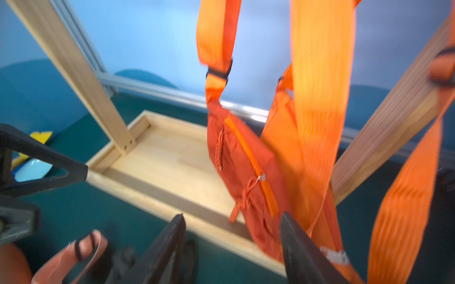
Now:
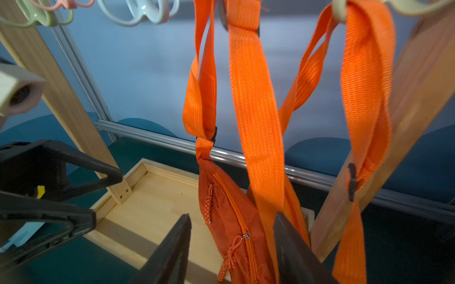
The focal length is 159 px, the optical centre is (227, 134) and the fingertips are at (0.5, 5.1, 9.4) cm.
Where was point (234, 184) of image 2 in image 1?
[247, 129]
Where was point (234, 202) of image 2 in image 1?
[247, 146]
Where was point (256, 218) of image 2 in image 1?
[272, 160]
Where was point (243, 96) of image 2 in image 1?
out of view
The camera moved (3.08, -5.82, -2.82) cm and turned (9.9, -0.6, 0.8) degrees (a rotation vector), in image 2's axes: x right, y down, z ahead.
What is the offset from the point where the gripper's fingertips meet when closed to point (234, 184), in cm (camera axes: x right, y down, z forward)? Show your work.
In image 1: (247, 129)
Lens distortion: small, but non-square pixels can throw off triangulation
Depth by eye: about 35.4 cm
Right of the camera: about 1.6 cm
Down from the camera: about 10.4 cm
Offset = (right, down, depth) - fingertips = (1.6, 10.4, 35.4) - (0.5, 5.1, 9.4) = (1.1, 5.3, 26.0) cm
Would closing now pinch that exact spot? no
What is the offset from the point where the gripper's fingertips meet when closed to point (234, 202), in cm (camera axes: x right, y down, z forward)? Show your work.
In image 1: (247, 146)
Lens distortion: small, but non-square pixels can throw off triangulation
Depth by eye: about 33.8 cm
Right of the camera: about 1.5 cm
Down from the camera: about 13.3 cm
Offset = (right, down, depth) - fingertips = (1.5, 13.3, 33.8) - (0.5, 5.1, 9.4) = (1.0, 8.2, 24.4) cm
Would closing now pinch that exact spot? no
